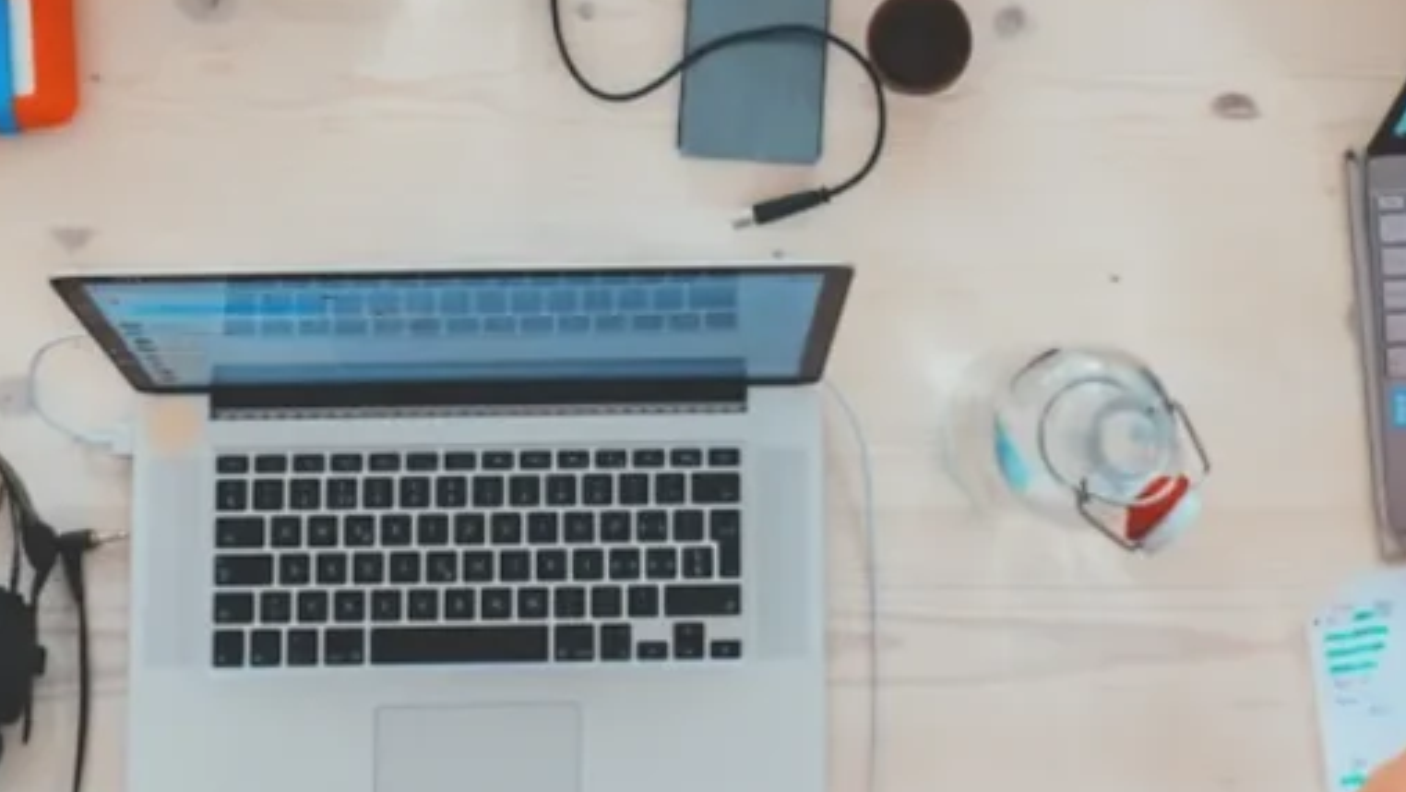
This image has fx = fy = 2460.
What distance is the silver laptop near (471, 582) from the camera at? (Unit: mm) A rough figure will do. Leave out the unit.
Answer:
1106
